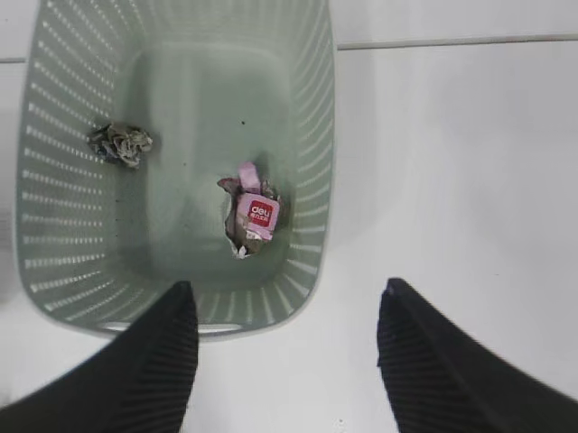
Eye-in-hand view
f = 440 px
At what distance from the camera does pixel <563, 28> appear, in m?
approx. 0.335 m
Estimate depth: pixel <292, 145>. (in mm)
approx. 311 mm
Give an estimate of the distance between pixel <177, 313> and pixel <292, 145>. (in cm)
approx. 22.3 cm
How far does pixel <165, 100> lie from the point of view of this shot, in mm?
approx. 310 mm
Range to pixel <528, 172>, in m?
approx. 0.322 m
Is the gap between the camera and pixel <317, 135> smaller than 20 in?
yes
